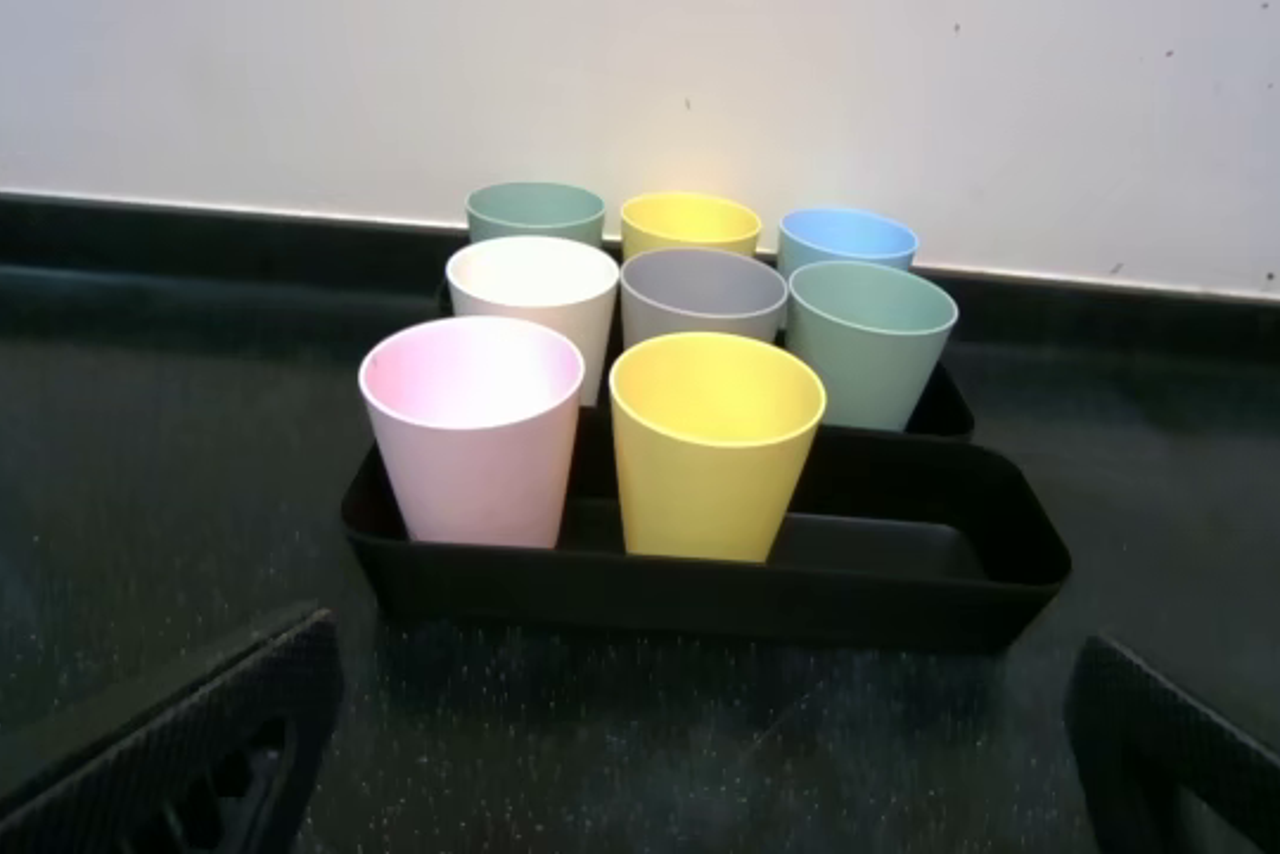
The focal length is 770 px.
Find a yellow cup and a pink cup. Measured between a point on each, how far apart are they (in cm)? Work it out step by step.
Yellow cup: at (719, 399), depth ≈ 29.7 cm
Pink cup: at (472, 380), depth ≈ 29.4 cm
Gap in the image plane ≈ 9.5 cm
Depth gap = 29.7 - 29.4 = 0.3 cm
Total distance = √(gap in the image plane² + depth gap²) = √(9.5² + 0.3²) = 9.5 cm
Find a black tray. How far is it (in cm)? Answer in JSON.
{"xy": [887, 549], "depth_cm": 32.6}
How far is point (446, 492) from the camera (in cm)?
25.4
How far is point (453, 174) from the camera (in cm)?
46.5
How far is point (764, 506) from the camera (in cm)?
25.2
